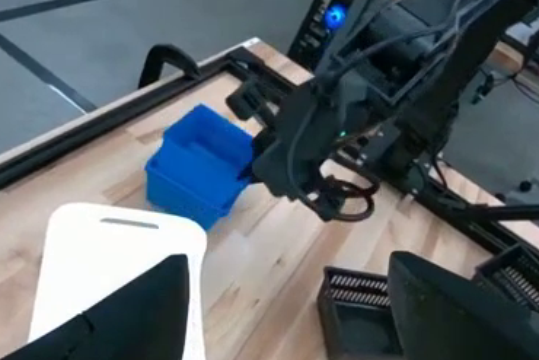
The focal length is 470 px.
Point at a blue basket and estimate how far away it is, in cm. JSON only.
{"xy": [203, 156], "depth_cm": 67.6}
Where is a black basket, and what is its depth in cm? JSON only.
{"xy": [359, 325], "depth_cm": 60.6}
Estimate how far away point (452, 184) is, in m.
0.921
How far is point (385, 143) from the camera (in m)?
0.861
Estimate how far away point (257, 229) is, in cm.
65.5
